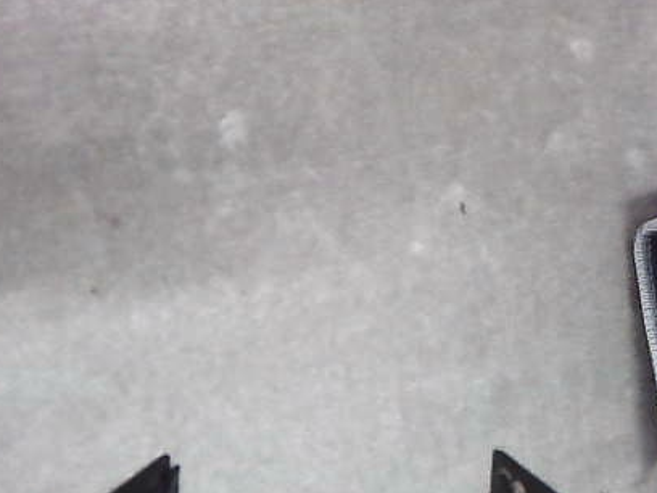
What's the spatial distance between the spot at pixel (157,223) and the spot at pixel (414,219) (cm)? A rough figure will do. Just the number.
8
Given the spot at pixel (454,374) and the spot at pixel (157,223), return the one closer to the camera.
spot at pixel (157,223)
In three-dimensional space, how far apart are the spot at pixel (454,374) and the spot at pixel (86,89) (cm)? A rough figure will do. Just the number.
15
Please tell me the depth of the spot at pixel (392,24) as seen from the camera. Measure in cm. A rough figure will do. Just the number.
24
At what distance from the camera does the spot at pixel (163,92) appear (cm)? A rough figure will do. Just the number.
21
